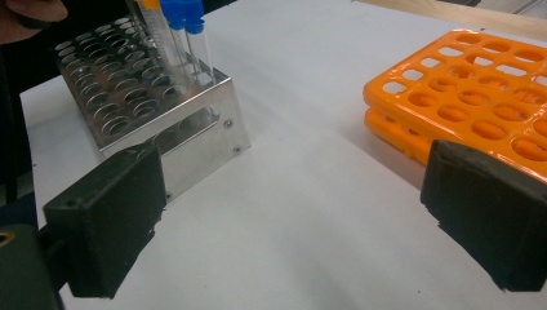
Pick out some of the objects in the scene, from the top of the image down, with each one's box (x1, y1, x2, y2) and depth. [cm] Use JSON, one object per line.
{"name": "blue-capped test tube", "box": [160, 0, 214, 85], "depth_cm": 18.4}
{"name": "metal test tube rack", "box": [54, 18, 250, 202], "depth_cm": 21.3}

